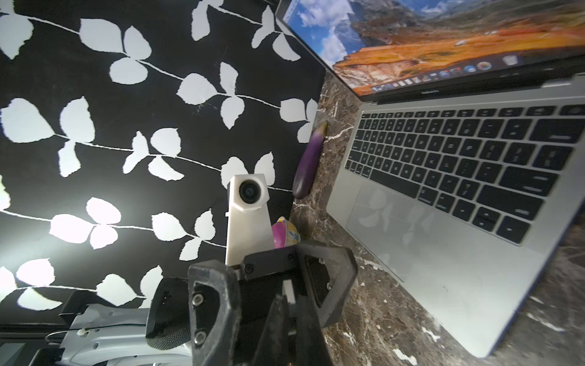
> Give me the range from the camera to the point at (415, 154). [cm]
26.1cm.
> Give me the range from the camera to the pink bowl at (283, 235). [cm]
52.0cm.
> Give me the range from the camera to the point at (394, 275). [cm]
25.5cm.
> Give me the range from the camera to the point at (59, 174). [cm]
52.9cm.
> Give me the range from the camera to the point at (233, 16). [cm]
57.9cm.
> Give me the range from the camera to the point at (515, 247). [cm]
16.0cm.
